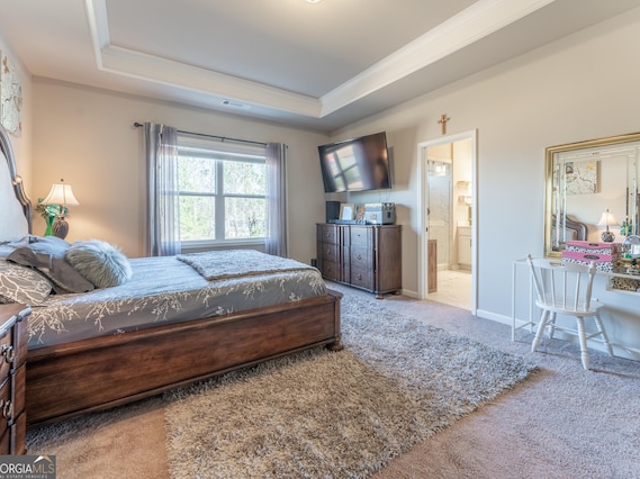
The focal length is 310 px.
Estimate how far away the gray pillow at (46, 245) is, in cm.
202.9
